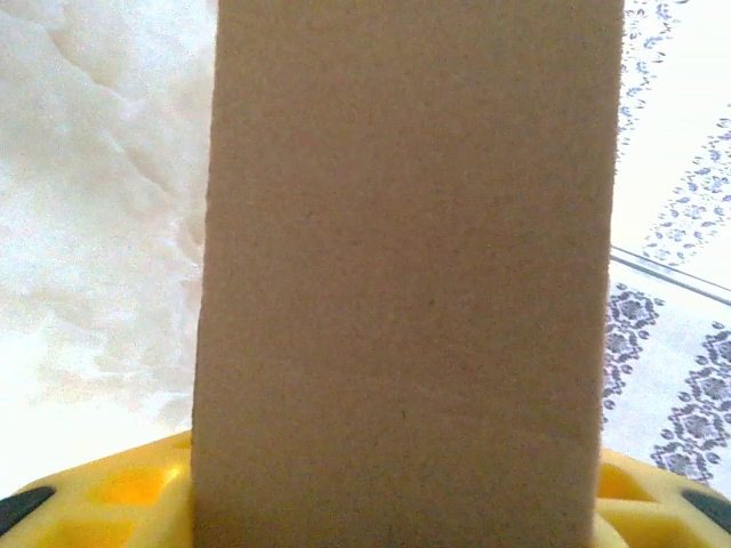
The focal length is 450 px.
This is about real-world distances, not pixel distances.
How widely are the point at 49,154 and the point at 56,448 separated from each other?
112 millimetres

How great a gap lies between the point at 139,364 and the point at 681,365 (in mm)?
730

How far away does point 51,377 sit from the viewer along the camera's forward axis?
0.15m

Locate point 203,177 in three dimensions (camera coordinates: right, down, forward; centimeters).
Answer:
(-5.9, -3.8, 17.1)

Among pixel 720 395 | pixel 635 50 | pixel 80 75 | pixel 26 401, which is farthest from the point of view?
pixel 720 395

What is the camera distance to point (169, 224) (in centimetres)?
16.7

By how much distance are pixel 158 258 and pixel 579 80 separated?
0.16 m

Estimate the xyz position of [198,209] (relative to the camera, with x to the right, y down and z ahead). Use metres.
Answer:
(-0.063, -0.027, 0.176)

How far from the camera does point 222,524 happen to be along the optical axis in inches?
2.33

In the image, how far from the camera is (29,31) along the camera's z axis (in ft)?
0.36

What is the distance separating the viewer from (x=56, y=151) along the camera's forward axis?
125mm

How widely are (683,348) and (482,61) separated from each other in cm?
76.7

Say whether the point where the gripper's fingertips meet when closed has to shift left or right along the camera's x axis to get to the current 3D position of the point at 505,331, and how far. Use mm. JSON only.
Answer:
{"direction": "right", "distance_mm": 17}

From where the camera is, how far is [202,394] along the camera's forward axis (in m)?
0.06

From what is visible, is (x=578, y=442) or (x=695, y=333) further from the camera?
(x=695, y=333)

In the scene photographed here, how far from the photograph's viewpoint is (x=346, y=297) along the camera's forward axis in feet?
0.19

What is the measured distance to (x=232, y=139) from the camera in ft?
0.19

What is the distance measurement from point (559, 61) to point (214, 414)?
6.3 centimetres

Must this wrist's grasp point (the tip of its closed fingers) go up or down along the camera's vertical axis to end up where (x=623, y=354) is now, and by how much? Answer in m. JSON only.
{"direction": "down", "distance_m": 0.082}

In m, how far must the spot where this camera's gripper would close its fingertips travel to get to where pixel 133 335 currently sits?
0.12

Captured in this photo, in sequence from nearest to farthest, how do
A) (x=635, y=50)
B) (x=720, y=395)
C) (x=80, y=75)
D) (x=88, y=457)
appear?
(x=80, y=75) → (x=88, y=457) → (x=635, y=50) → (x=720, y=395)

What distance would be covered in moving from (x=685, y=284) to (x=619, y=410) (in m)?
0.21

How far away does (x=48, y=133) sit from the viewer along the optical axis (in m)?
0.12

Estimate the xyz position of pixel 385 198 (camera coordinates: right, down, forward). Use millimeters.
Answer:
(3, -10, 56)

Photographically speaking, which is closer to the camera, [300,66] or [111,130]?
[300,66]

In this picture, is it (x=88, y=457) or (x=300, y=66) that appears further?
(x=88, y=457)

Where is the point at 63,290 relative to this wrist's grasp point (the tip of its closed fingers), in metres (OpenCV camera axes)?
(-0.096, -0.030, 0.051)
